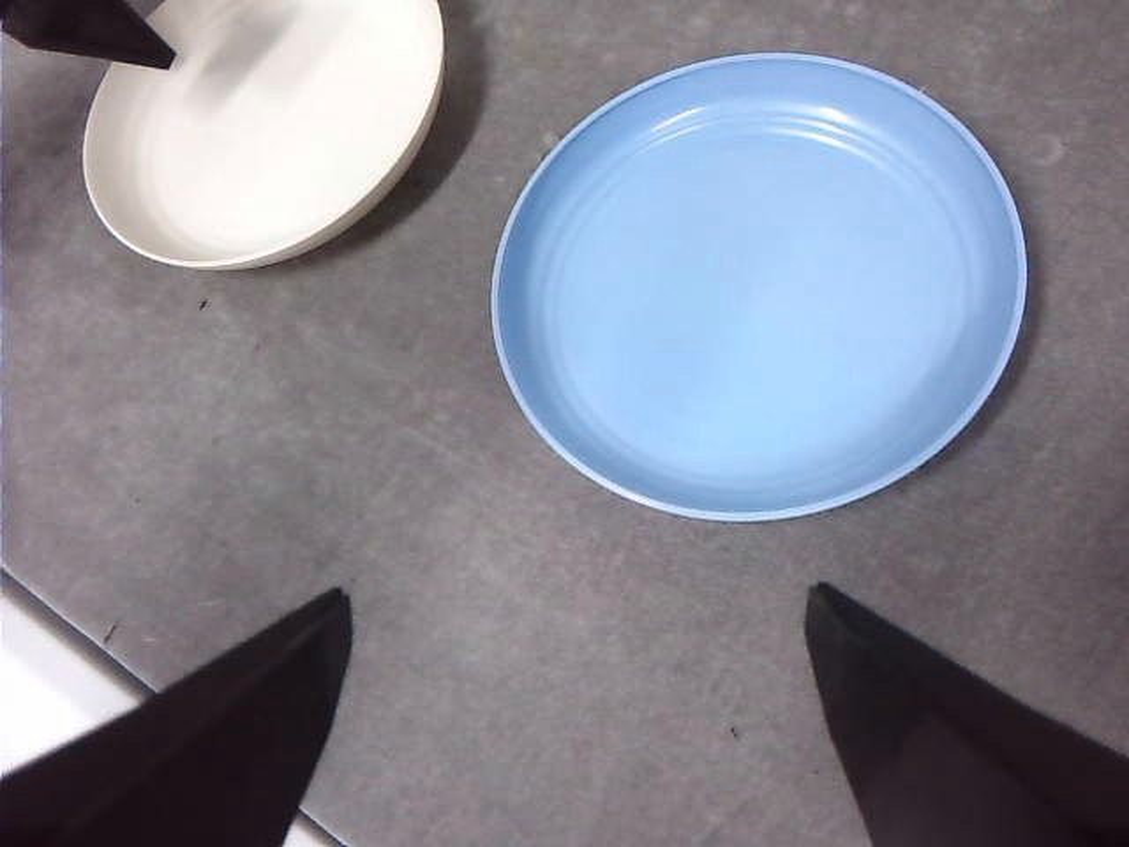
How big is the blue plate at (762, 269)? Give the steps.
True span ≈ 19.7 cm
Edges: (494, 287), (1024, 287)
Apparent span = 1024 - 494 = 530 px
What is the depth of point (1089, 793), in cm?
7.0
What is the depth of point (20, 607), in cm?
35.9
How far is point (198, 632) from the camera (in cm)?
33.6
